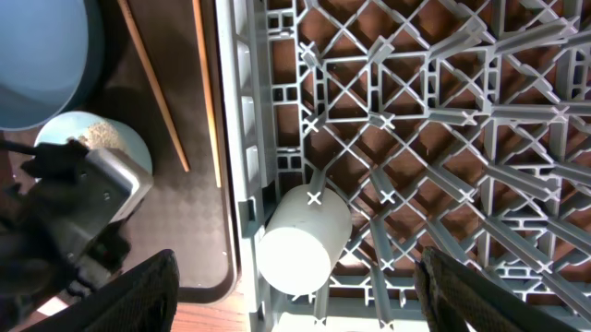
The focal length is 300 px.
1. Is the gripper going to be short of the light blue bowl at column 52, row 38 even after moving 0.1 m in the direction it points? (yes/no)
yes
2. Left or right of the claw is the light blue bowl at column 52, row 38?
left
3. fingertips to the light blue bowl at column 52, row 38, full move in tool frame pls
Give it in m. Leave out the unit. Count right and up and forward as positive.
[-0.264, 0.062, 0.278]
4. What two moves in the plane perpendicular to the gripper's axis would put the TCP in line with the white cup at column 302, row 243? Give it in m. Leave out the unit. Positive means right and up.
[0.007, -0.078]
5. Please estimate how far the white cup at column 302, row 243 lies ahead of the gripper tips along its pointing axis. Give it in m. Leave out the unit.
0.110
